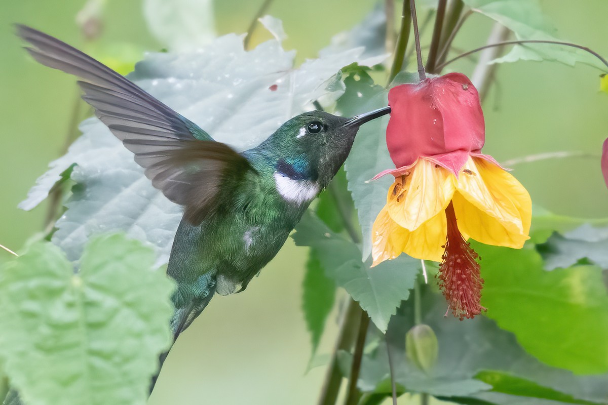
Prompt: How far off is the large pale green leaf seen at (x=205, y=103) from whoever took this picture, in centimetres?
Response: Roughly 27.6 cm.

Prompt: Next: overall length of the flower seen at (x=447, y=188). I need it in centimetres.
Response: Roughly 5.8 cm.

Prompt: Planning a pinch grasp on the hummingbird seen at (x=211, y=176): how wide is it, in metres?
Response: Roughly 0.086 m.

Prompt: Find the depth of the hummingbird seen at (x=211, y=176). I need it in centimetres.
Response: Roughly 25.2 cm.

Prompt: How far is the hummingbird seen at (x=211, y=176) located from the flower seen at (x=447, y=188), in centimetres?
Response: Roughly 6.4 cm.

